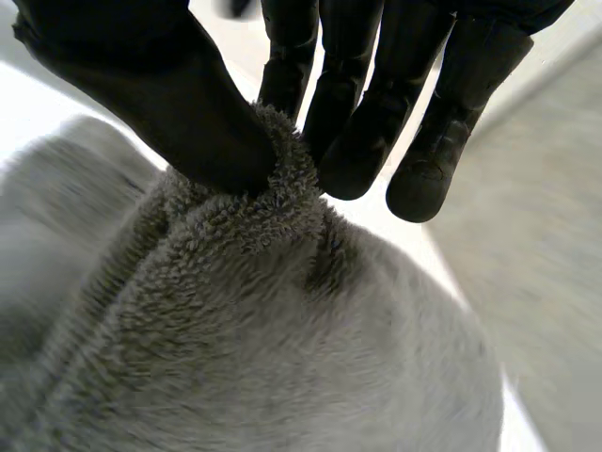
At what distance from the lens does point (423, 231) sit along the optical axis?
30.32 inches

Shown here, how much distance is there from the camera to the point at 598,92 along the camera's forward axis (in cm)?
64.7

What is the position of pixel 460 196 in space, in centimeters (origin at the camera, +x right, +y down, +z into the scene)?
(34.1, -5.6, 77.4)

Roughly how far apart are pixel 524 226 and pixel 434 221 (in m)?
0.184

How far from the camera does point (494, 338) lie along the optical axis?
2.009 feet

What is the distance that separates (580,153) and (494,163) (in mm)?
145

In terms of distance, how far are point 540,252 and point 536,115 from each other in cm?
28.6

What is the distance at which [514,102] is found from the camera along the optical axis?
0.752 m

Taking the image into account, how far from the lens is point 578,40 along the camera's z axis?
0.690 metres

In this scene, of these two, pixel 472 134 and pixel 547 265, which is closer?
pixel 547 265

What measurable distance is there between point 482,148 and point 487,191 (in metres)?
0.109

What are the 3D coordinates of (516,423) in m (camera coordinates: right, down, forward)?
(0.294, 0.269, 0.492)

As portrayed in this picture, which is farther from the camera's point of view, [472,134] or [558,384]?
[472,134]

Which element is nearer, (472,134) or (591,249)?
(591,249)

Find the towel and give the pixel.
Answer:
(264, 340)

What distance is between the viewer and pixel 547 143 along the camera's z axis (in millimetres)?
676

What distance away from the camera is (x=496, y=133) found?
769 mm

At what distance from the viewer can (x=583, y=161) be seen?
2.029ft
